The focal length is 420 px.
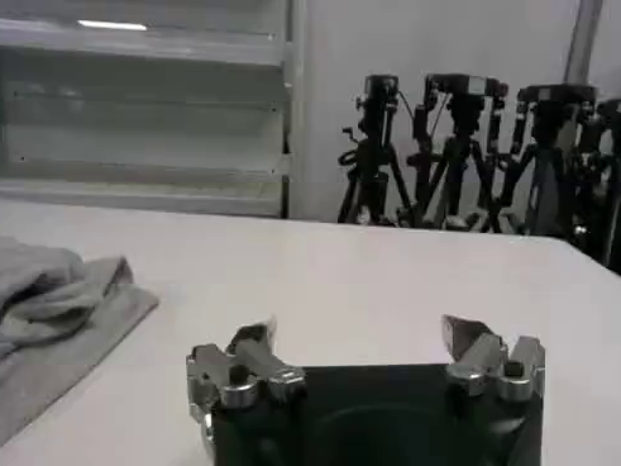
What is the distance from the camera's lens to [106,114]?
4.590 ft

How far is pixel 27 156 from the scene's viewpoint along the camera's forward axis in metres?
1.436

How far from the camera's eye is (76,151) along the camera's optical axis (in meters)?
1.433

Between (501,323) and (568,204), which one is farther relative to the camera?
(568,204)

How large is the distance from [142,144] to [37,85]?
34.1 cm

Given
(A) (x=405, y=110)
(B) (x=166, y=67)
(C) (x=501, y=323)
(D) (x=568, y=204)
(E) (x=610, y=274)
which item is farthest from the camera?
(A) (x=405, y=110)

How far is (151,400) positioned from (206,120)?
122.7 centimetres

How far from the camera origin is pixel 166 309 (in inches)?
16.16

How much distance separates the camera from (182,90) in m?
1.376

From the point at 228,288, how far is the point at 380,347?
0.184 metres

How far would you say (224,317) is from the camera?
399 mm

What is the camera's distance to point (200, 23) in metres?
1.349

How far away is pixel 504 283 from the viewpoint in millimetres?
490

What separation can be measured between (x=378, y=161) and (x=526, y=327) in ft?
2.506

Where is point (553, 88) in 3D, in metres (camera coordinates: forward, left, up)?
(1.146, -0.701, 0.418)

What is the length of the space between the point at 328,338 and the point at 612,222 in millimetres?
1245

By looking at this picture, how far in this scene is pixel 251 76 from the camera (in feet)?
4.465

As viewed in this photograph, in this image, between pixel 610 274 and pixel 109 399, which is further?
pixel 610 274

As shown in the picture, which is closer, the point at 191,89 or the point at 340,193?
the point at 191,89

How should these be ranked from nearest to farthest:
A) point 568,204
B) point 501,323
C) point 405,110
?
point 501,323, point 568,204, point 405,110

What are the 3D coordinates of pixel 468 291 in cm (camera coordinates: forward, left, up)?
(46.4, -18.2, -6.8)

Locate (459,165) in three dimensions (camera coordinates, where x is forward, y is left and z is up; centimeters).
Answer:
(120.5, -44.2, 20.0)

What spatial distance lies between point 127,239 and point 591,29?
1.790 meters
